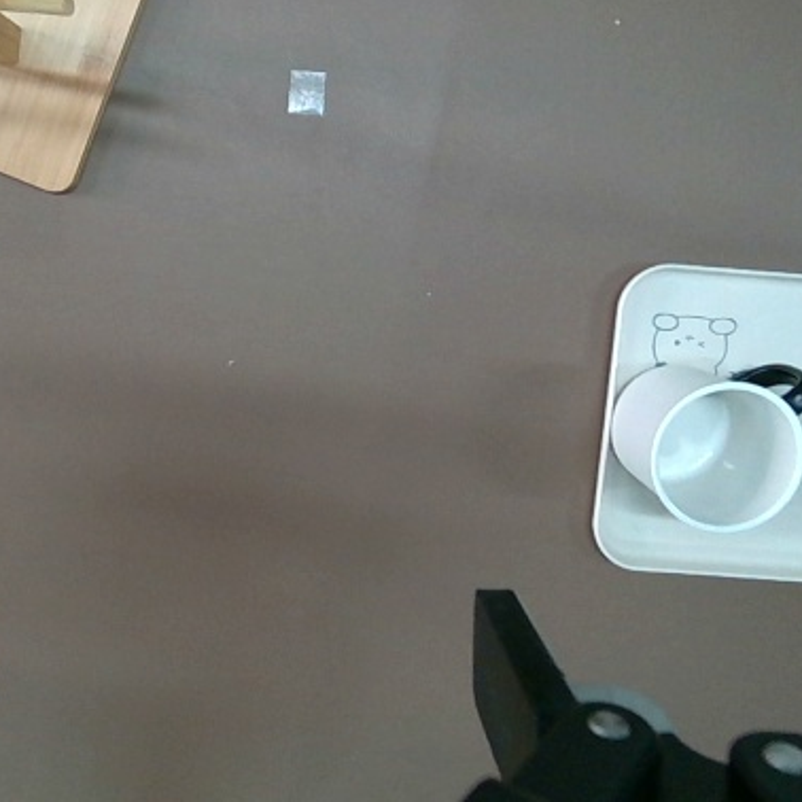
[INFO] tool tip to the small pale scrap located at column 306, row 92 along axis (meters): 0.412
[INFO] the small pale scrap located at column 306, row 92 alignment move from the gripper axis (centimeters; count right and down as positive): [2.2, -16.9]
